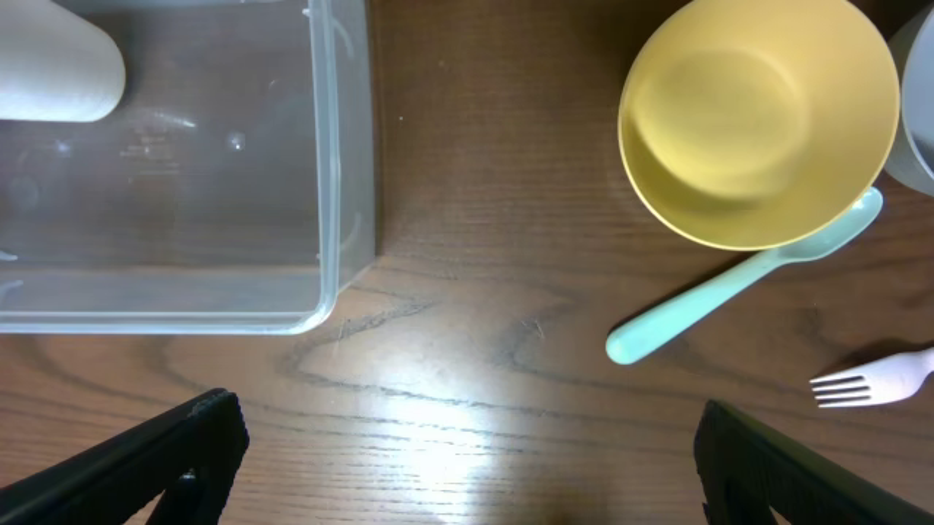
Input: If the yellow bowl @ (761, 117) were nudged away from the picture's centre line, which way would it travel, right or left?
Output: right
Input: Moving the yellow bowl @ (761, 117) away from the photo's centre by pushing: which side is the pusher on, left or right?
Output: left
